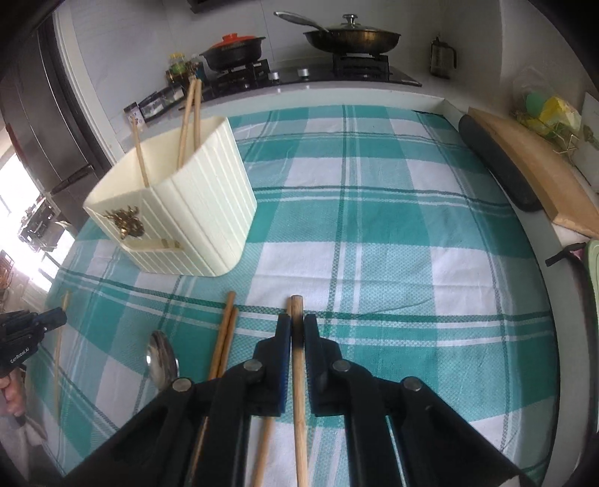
[INFO] distance from camera to the spot at column 316, row 455: 12.7 cm
[INFO] the spot at column 144, row 139 z distance from camera: 58.0 cm
[INFO] camera range to the spot at column 315, row 245: 23.9 cm
[INFO] camera proximity the spot at column 317, row 423 vs the spot at column 418, row 295: The spot at column 317, row 423
